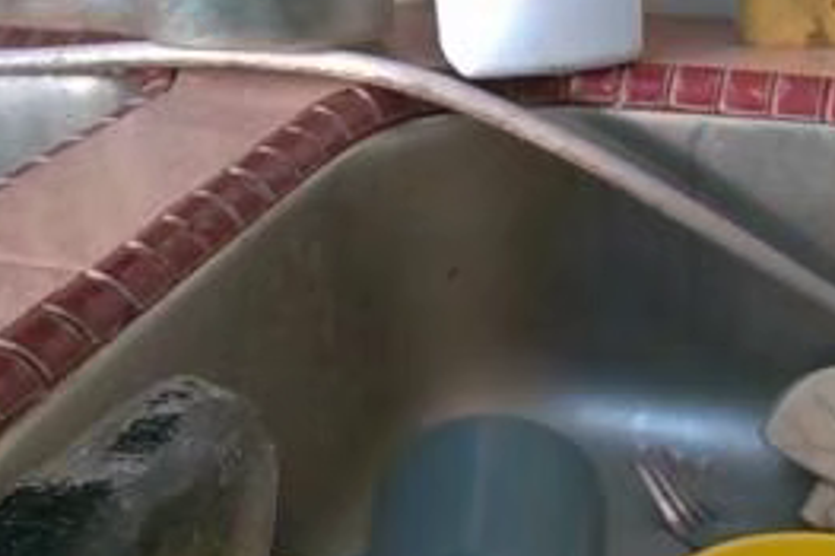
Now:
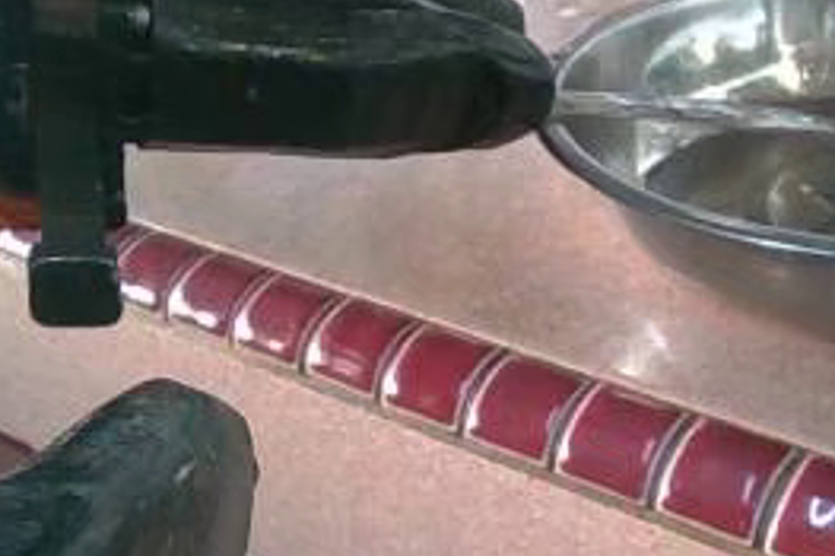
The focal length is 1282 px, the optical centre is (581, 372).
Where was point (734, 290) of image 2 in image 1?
out of view
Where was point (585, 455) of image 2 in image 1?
out of view
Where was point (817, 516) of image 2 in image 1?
out of view
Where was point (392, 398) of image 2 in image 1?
out of view
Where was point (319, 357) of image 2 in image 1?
out of view
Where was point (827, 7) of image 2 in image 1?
out of view
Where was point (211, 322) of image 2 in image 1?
out of view
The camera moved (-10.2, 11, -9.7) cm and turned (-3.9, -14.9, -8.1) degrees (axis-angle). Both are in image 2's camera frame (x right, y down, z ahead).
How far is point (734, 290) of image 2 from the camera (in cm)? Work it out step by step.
Match in image 1: out of view, so can't triangulate
Depth ≈ 22.4 cm
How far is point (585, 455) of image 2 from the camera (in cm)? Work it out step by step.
Match in image 1: out of view, so can't triangulate
Depth ≈ 21.9 cm
